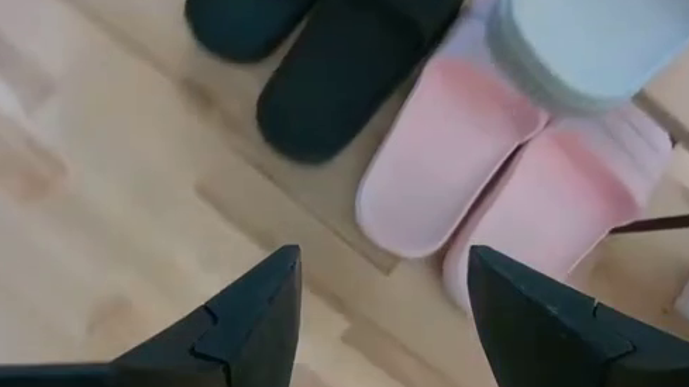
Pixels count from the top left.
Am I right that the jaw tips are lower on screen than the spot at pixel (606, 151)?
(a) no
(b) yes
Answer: (b)
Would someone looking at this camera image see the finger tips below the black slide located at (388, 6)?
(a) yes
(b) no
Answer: (a)
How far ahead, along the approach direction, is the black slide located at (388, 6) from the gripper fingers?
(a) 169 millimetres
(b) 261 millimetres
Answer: (b)
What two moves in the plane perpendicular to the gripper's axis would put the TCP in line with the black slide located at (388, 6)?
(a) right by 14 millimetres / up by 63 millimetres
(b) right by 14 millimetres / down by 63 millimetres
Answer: (a)
